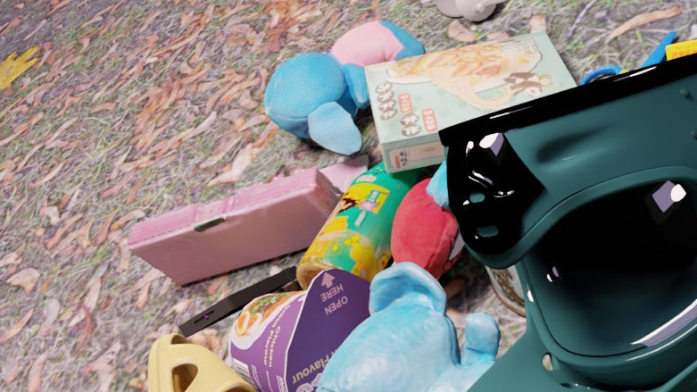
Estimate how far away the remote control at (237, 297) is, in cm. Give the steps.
Opposite edges: (179, 331), (296, 271)
Actual size across the line of sight ≈ 11.9 cm
Apparent size = √((296 − 179)² + (331 − 271)²) = 131 px
Focal length ≈ 820 px
Distance from the camera = focal length × actual size / apparent size = 820 × 11.9 / 131 = 74.5 cm
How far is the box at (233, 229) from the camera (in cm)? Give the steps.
Opposite edges: (127, 244), (366, 169)
Actual size across the line of sight ≈ 26.2 cm
Apparent size = √((366 − 127)² + (244 − 169)²) = 250 px
Distance from the camera = focal length × actual size / apparent size = 820 × 26.2 / 250 = 85.9 cm
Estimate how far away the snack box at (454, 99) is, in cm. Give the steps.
Opposite edges: (374, 123), (576, 81)
Actual size across the line of sight ≈ 20.1 cm
Apparent size = √((576 − 374)² + (123 − 81)²) = 206 px
Distance from the camera = focal length × actual size / apparent size = 820 × 20.1 / 206 = 80.0 cm
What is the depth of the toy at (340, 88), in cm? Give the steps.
Opposite edges: (379, 20), (300, 138)
Actual size across the line of sight ≈ 16.1 cm
Apparent size = √((379 − 300)² + (138 − 20)²) = 142 px
Distance from the camera = focal length × actual size / apparent size = 820 × 16.1 / 142 = 93.0 cm
